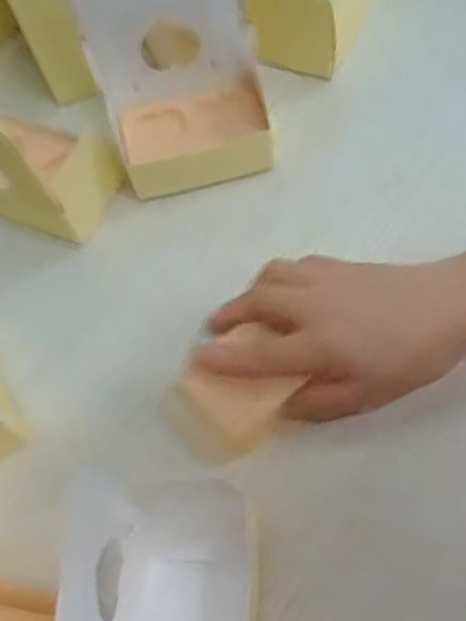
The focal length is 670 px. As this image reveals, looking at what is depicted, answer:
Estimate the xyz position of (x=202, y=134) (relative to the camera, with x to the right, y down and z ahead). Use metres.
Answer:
(-0.019, -0.117, 0.501)

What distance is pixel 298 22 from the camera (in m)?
0.498

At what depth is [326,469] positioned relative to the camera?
1.221 feet

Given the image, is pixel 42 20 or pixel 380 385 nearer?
pixel 380 385

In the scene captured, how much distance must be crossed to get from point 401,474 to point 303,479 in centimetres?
5.6

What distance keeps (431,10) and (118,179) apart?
0.250m

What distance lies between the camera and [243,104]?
50.5cm

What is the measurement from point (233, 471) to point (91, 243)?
192 mm

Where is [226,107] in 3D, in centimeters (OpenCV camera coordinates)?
(-0.2, -13.6, 50.2)

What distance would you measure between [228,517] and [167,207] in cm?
22.2

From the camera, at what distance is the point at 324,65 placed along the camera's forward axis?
511mm

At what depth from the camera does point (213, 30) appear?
1.550 feet

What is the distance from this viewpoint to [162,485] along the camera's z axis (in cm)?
37.4

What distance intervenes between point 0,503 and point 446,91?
397mm

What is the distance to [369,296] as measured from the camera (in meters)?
0.363

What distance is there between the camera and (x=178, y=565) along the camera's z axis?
35.1 cm

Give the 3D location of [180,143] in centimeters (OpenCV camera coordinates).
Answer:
(-3.4, -11.1, 50.1)

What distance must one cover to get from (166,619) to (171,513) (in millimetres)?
57

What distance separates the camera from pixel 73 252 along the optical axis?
47.9 cm

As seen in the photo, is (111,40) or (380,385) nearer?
(380,385)
